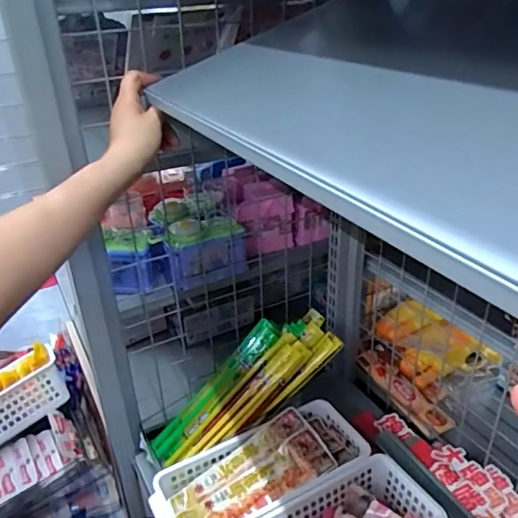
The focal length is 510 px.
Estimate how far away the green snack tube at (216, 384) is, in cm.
79.3
